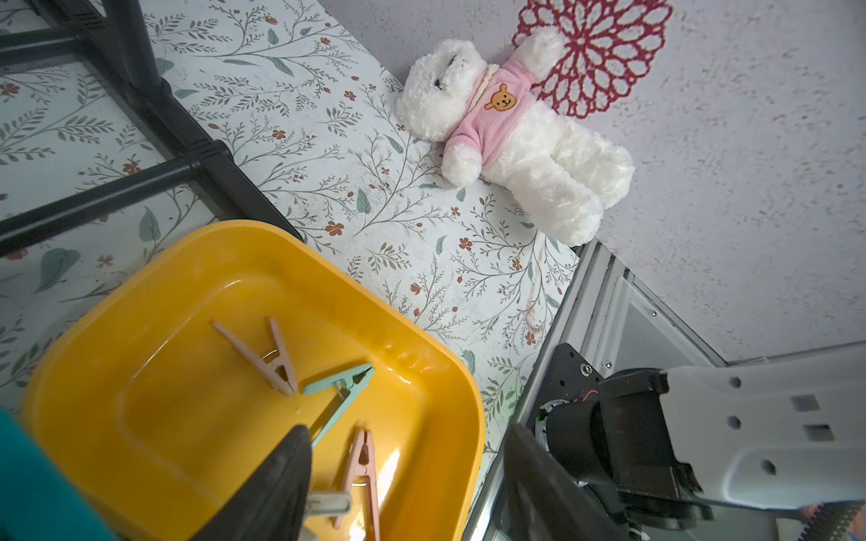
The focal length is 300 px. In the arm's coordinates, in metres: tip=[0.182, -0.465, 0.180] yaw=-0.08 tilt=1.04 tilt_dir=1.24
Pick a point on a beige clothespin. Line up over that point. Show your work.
Beige clothespin: pixel (276, 361)
Spot straight below the gripper: (328, 447)
Offset right in the image ~ -0.048 m
Offset up in the image ~ 0.055 m
Image right, in the arm's axes = (cos(yaw), sin(yaw)) = (cos(-0.08), sin(-0.08)) = (0.997, -0.080)
Image up, in the arm's axes = (-sin(yaw), cos(yaw)) = (0.080, 0.997)
Move = offset right * image right + offset up * image up = -0.048 * (0.997, -0.080) + 0.055 * (0.080, 0.997) = (-0.043, 0.059) m
New position = tip + move = (0.182, -0.465) + (-0.043, 0.059) = (0.139, -0.406) m
Length of the move = sqrt((-0.043)**2 + 0.059**2) = 0.073 m
Already lined up (within 0.02 m)? 0.073 >= 0.02, so no
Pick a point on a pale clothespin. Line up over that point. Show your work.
Pale clothespin: pixel (328, 504)
Spot straight below the gripper: (328, 447)
Offset right in the image ~ 0.004 m
Offset up in the image ~ -0.033 m
Image right, in the arm's axes = (cos(yaw), sin(yaw)) = (cos(-0.08), sin(-0.08)) = (0.997, -0.080)
Image up, in the arm's axes = (-sin(yaw), cos(yaw)) = (0.080, 0.997)
Move = offset right * image right + offset up * image up = 0.004 * (0.997, -0.080) + (-0.033) * (0.080, 0.997) = (0.001, -0.033) m
New position = tip + move = (0.182, -0.465) + (0.001, -0.033) = (0.183, -0.498) m
Length of the move = sqrt(0.001**2 + (-0.033)**2) = 0.033 m
Already lined up (within 0.02 m)? 0.033 >= 0.02, so no
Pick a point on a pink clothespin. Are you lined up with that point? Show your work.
Pink clothespin: pixel (363, 469)
Spot straight below the gripper: (328, 447)
Offset right in the image ~ 0.028 m
Offset up in the image ~ -0.014 m
Image right, in the arm's axes = (cos(yaw), sin(yaw)) = (cos(-0.08), sin(-0.08)) = (0.997, -0.080)
Image up, in the arm's axes = (-sin(yaw), cos(yaw)) = (0.080, 0.997)
Move = offset right * image right + offset up * image up = 0.028 * (0.997, -0.080) + (-0.014) * (0.080, 0.997) = (0.027, -0.016) m
New position = tip + move = (0.182, -0.465) + (0.027, -0.016) = (0.209, -0.481) m
Length of the move = sqrt(0.027**2 + (-0.016)**2) = 0.031 m
Lined up (within 0.02 m)? 0.031 >= 0.02, so no
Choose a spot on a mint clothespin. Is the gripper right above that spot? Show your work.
Mint clothespin: pixel (340, 392)
Spot straight below the gripper: (328, 447)
Offset right in the image ~ 0.005 m
Offset up in the image ~ 0.037 m
Image right, in the arm's axes = (cos(yaw), sin(yaw)) = (cos(-0.08), sin(-0.08)) = (0.997, -0.080)
Image up, in the arm's axes = (-sin(yaw), cos(yaw)) = (0.080, 0.997)
Move = offset right * image right + offset up * image up = 0.005 * (0.997, -0.080) + 0.037 * (0.080, 0.997) = (0.008, 0.036) m
New position = tip + move = (0.182, -0.465) + (0.008, 0.036) = (0.190, -0.429) m
Length of the move = sqrt(0.008**2 + 0.036**2) = 0.037 m
Lined up (within 0.02 m)? 0.037 >= 0.02, so no
